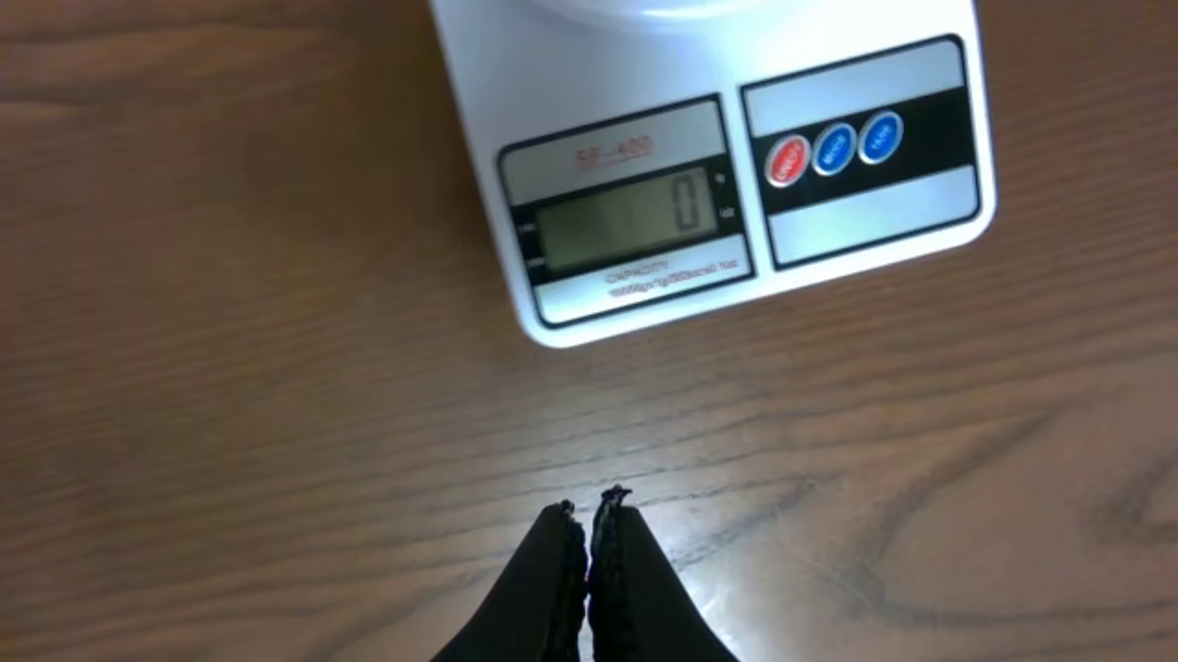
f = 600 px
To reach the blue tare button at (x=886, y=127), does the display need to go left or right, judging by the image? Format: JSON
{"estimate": "right"}
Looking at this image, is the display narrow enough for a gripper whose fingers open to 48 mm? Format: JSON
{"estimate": true}
